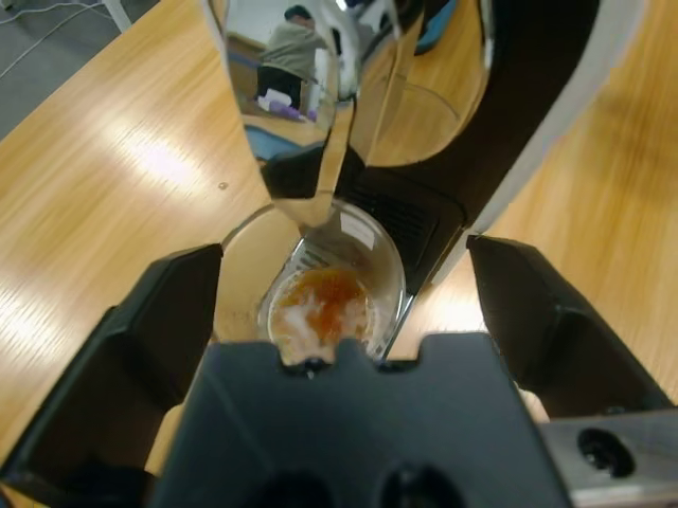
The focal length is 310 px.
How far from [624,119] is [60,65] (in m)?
2.119

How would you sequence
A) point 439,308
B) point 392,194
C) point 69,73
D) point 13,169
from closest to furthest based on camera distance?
point 392,194 → point 439,308 → point 13,169 → point 69,73

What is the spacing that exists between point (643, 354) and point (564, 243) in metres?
0.087

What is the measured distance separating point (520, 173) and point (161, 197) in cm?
26.3

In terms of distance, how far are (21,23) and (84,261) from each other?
245.3 centimetres

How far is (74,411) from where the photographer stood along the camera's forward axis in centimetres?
5.8

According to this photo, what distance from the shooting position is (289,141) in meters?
0.066

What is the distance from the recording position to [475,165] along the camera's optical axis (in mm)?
84

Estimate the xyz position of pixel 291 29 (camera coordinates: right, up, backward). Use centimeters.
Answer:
(-0.9, 4.2, -5.3)

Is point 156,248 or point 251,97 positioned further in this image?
point 156,248

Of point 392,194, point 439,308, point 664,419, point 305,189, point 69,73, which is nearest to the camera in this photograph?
point 664,419

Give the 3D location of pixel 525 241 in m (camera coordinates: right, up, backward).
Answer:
(0.133, 0.024, -0.232)

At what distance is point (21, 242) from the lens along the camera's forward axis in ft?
0.798

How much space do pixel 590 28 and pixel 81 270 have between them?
30.4 cm

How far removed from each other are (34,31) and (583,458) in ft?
8.427

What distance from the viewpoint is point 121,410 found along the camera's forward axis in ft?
0.228

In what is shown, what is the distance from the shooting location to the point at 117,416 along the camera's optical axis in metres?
0.068

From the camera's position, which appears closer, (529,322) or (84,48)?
(529,322)

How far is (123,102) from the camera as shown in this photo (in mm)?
293

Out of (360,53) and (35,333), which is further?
(35,333)

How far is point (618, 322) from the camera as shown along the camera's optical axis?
20.9 centimetres

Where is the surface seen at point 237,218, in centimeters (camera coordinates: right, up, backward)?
(-8.5, 4.4, -24.6)

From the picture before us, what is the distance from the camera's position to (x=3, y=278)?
0.763 ft
